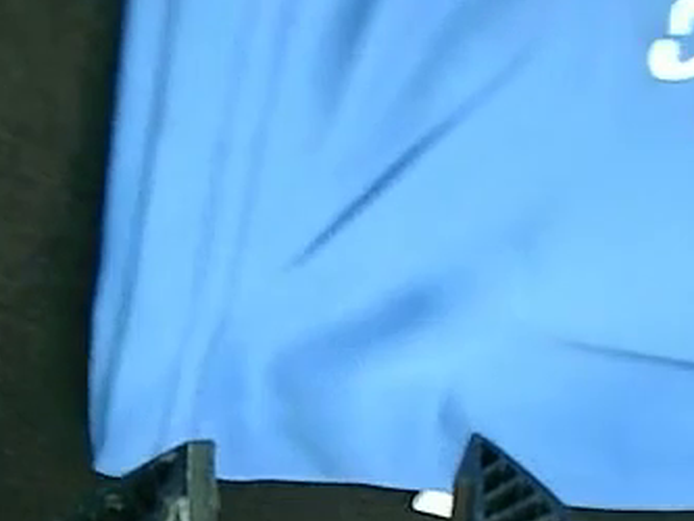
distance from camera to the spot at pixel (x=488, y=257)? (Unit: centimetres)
19.6 centimetres
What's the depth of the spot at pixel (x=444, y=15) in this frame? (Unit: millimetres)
181 millimetres
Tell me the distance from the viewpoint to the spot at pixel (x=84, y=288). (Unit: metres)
0.192 metres
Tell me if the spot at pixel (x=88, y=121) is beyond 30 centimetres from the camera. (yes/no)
No
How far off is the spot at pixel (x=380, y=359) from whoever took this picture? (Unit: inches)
7.7 inches
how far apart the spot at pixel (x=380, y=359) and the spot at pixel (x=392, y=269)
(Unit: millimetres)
19 millimetres
